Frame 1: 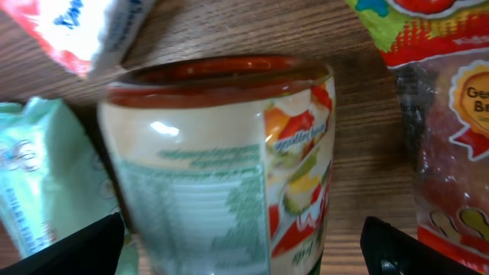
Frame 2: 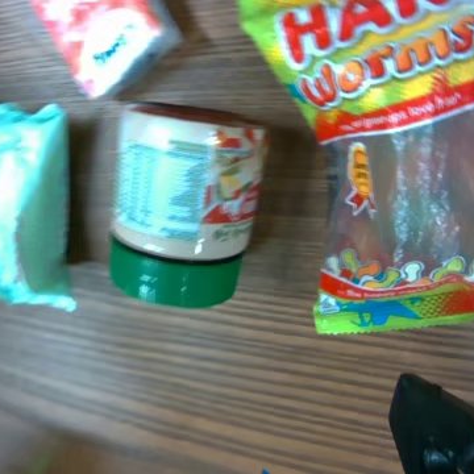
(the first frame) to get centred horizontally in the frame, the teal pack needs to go right.
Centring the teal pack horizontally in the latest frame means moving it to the right.
